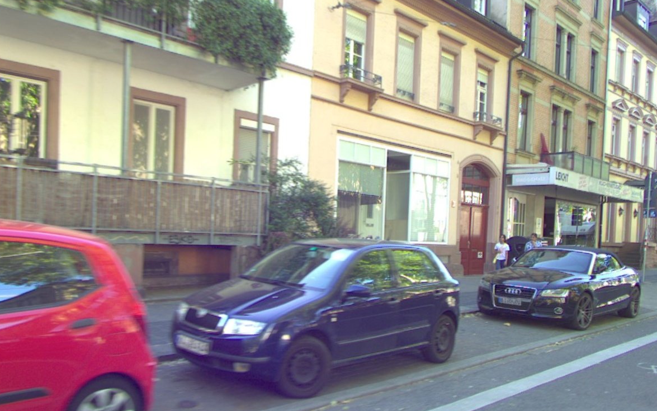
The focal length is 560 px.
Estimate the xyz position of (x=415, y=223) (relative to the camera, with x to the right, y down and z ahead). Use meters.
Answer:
(2.65, 0.57, 17.77)

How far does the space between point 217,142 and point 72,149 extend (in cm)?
329

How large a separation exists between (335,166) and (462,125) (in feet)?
21.4

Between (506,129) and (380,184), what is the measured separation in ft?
24.6

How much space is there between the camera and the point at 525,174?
70.4 ft

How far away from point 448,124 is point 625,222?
1795 centimetres

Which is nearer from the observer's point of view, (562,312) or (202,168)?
(562,312)

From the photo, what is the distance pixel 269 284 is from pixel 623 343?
6133 millimetres

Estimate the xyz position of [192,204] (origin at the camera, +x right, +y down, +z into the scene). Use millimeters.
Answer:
(-2449, -21, 9788)

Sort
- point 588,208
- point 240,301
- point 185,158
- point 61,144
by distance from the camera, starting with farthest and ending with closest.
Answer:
1. point 588,208
2. point 185,158
3. point 61,144
4. point 240,301

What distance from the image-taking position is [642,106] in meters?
32.8

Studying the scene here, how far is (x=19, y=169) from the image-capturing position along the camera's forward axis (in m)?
7.55

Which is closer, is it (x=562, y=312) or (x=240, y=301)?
(x=240, y=301)

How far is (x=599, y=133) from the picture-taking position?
29.0 meters

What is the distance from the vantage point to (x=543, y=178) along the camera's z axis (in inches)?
828

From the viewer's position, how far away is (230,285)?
228 inches

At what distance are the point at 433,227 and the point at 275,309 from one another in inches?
550

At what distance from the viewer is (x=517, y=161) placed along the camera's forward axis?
21696mm

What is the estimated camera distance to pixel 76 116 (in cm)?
968

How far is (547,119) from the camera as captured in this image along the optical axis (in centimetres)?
2442

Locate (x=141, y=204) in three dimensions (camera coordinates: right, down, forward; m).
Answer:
(-3.14, -0.03, 9.03)

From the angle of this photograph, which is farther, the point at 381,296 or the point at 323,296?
the point at 381,296

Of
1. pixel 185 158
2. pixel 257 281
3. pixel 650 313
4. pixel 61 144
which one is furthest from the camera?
pixel 650 313
